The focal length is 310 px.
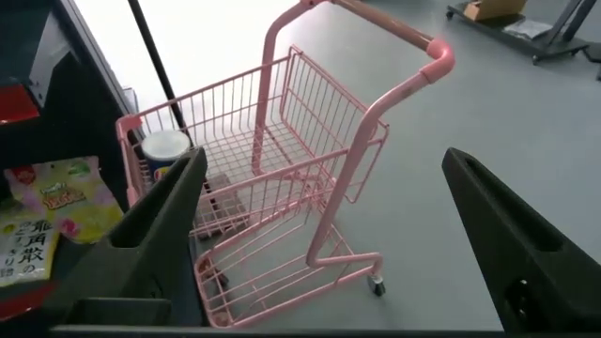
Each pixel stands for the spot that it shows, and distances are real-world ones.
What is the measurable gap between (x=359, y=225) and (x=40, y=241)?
1048 millimetres

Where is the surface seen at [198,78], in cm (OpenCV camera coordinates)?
(-73.1, -69.0, 228.3)

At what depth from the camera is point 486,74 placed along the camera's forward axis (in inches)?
87.63

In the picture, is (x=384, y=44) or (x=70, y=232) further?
(x=384, y=44)

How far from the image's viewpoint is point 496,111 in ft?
6.309

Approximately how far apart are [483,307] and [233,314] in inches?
34.41

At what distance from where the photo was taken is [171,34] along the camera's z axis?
2.662 meters

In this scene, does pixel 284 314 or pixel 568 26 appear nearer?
pixel 284 314

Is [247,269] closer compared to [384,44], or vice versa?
[247,269]

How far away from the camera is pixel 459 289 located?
45.11 inches

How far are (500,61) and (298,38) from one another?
63.55 inches

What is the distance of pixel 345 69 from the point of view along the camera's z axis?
240.6 cm

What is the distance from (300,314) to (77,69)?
955 mm

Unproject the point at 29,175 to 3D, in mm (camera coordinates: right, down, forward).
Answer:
(-533, 5, 619)

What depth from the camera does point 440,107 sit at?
1953 millimetres

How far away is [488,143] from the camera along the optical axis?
1.723 metres

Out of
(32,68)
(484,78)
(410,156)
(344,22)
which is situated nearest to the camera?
(32,68)

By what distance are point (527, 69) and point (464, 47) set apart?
0.485m

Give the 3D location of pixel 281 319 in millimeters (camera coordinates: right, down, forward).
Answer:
(-57, 506, 1065)

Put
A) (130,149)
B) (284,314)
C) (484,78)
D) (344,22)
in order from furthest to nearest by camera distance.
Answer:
(344,22) > (484,78) > (284,314) > (130,149)

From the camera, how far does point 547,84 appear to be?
213.8 centimetres

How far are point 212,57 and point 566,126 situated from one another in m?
2.446

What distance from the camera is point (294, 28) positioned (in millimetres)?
2846
